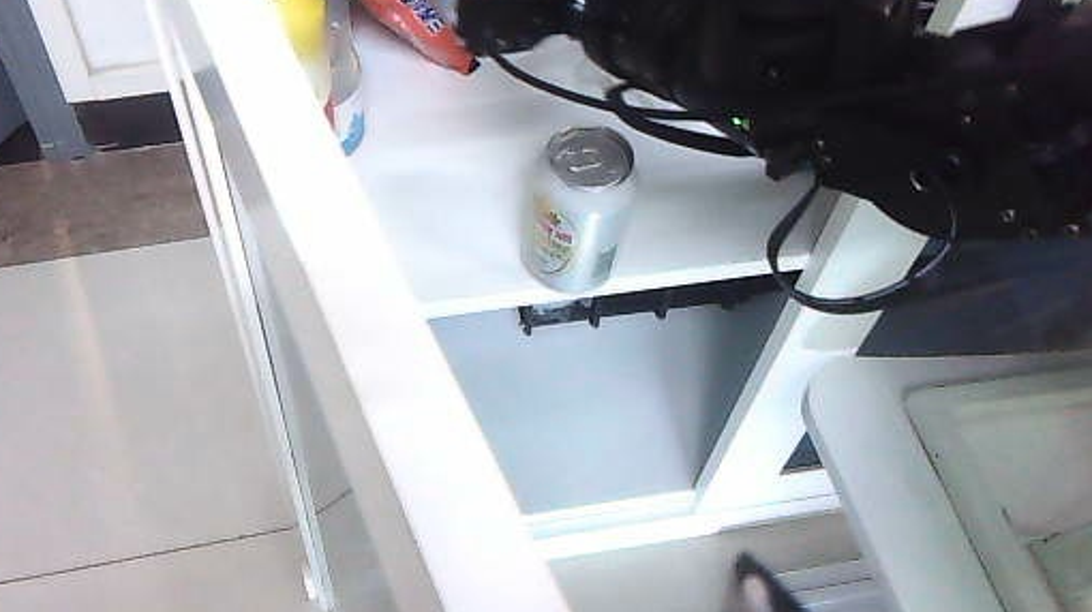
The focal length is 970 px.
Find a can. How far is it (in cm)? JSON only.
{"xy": [581, 174], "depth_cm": 60.6}
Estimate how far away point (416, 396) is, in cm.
17.0
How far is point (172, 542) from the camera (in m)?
1.11
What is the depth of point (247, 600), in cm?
106.1
